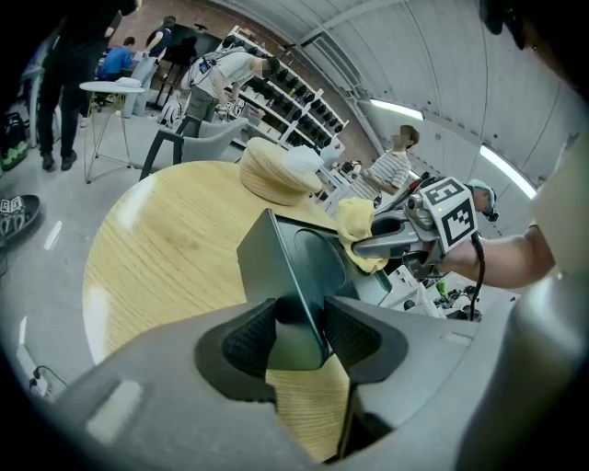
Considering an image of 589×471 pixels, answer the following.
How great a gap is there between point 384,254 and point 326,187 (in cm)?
215.2

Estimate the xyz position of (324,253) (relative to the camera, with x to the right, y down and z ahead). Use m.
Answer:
(0.034, 0.027, 0.176)

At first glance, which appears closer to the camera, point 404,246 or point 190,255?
point 190,255

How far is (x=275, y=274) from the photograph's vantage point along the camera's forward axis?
12.6cm

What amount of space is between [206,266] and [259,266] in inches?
2.34

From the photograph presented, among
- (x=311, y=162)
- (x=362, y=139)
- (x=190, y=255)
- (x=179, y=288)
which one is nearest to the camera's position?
(x=179, y=288)

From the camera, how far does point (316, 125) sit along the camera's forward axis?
106.97 inches

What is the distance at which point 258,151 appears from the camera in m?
0.237

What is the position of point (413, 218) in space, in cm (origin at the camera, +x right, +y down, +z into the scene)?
(18.2, -2.2, 18.1)

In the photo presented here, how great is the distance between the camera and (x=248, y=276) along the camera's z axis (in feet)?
0.482

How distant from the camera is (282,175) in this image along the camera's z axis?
26.5 centimetres

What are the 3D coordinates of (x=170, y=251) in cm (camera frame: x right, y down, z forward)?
(-13.2, 2.0, 11.4)

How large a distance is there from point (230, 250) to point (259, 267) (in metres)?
0.056

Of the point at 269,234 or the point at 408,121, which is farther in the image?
the point at 408,121

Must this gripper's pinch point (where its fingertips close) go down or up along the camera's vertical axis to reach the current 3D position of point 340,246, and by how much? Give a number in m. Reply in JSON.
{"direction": "up", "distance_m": 0.030}

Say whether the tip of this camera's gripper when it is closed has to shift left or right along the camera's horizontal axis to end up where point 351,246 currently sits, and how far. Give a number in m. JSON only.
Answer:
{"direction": "right", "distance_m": 0.078}

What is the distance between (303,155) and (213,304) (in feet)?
1.035

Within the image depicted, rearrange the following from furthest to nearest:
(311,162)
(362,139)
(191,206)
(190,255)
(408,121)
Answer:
(362,139), (408,121), (311,162), (191,206), (190,255)

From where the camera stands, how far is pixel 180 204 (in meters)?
0.155

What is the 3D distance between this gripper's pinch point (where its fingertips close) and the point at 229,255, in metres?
0.109

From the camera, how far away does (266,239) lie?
144mm

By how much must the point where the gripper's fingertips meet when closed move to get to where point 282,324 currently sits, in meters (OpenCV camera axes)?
(-0.021, 0.027, -0.002)

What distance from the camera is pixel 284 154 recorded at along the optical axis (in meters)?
0.309

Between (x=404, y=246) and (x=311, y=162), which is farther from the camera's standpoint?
(x=311, y=162)

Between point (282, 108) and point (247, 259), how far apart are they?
3.322 meters

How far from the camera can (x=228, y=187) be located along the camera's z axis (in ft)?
0.821
